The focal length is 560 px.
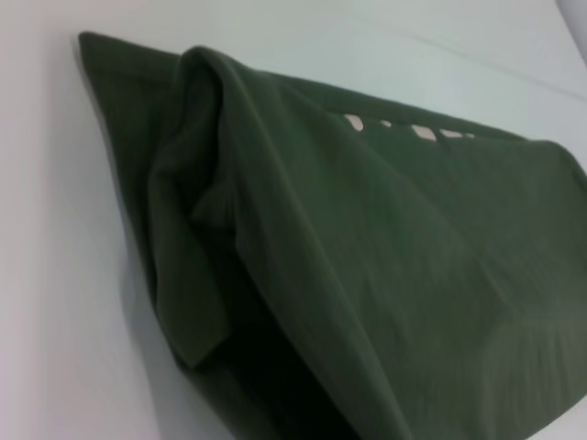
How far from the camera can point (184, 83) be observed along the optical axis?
26.5 cm

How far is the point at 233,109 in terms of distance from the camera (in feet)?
0.82

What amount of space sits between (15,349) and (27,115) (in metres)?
0.10

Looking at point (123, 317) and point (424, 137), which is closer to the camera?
point (123, 317)

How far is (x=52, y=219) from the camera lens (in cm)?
22.0

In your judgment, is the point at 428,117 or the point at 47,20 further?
the point at 428,117

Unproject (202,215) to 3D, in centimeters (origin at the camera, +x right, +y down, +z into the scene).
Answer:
(-3.8, -0.3, 25.2)

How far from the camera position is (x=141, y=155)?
25.7 centimetres

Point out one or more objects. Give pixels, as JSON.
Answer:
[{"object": "shirt", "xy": [367, 276]}]

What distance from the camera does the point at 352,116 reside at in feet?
1.24

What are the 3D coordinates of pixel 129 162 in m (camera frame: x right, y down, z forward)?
(-0.071, -0.027, 0.252)

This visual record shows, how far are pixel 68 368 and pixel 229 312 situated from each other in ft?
0.23

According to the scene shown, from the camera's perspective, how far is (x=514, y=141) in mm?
523

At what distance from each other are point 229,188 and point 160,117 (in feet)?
0.19

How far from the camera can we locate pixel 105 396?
0.684 ft

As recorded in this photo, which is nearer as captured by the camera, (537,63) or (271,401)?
(271,401)

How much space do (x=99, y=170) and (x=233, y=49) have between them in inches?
5.06

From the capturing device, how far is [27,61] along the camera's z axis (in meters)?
0.24
